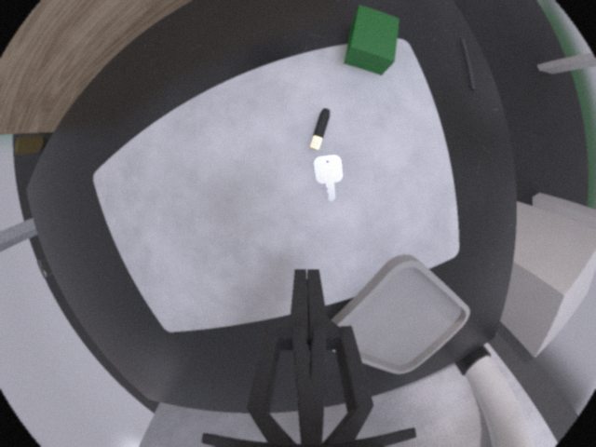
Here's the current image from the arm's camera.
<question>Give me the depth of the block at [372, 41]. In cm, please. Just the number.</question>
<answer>13.5</answer>
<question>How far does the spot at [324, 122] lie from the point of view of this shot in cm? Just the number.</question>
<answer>18.5</answer>
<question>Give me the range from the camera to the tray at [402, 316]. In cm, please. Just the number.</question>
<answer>25.4</answer>
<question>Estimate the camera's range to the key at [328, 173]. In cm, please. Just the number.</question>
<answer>20.6</answer>
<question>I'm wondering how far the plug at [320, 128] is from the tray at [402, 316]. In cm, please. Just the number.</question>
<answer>26.4</answer>
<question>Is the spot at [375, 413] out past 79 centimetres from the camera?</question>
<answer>nope</answer>
